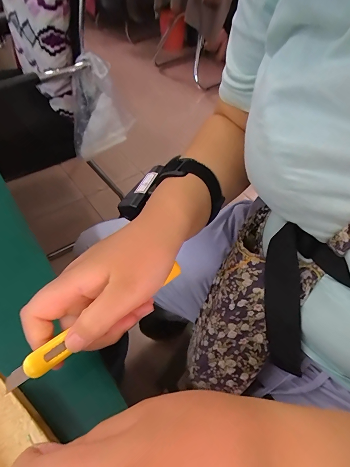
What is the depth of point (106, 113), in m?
0.79
